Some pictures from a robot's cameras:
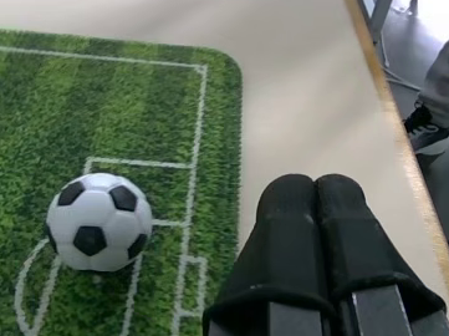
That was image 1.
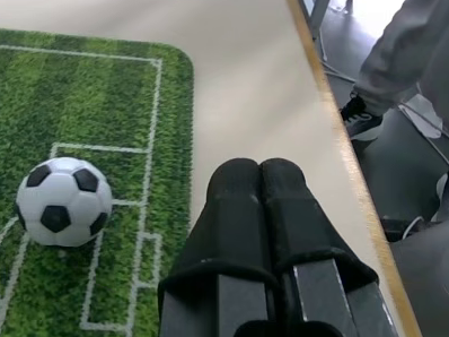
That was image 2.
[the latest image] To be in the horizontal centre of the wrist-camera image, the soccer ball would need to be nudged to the right.
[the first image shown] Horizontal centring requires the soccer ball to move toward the right.
